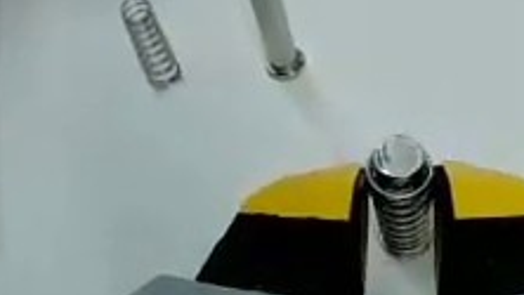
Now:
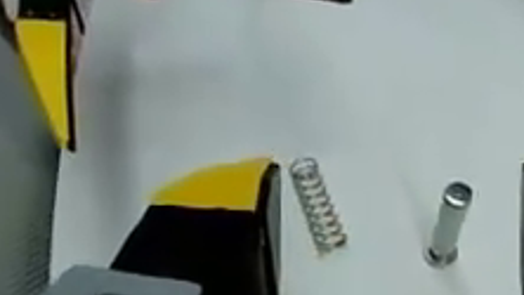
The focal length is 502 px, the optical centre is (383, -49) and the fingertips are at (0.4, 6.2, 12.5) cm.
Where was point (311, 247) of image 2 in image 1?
[145, 86]
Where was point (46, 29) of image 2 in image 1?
out of view
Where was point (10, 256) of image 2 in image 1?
out of view
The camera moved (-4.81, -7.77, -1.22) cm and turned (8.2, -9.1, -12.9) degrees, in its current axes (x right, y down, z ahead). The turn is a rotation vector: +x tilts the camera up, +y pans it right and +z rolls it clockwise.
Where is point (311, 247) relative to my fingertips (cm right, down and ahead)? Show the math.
In image 1: (145, 86)
Lens distortion: too large to triangulate
Depth ≈ 21.1 cm
Right of the camera ≈ -3.5 cm
Down from the camera ≈ 14.4 cm
From the fingertips = (right, down, depth) - fingertips = (-3.5, 14.4, 21.1) - (0.4, 6.2, 12.5) = (-3.9, 8.2, 8.6) cm
Is that point where the fingertips would close? no
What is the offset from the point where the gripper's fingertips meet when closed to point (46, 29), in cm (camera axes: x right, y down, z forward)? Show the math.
In image 1: out of view, so can't triangulate
Depth ≈ 15.7 cm
Right of the camera ≈ -12.8 cm
Down from the camera ≈ 3.0 cm
From the fingertips = (right, down, depth) - fingertips = (-12.8, 3.0, 15.7) - (0.4, 6.2, 12.5) = (-13.2, -3.2, 3.2) cm
Is that point where the fingertips would close? no
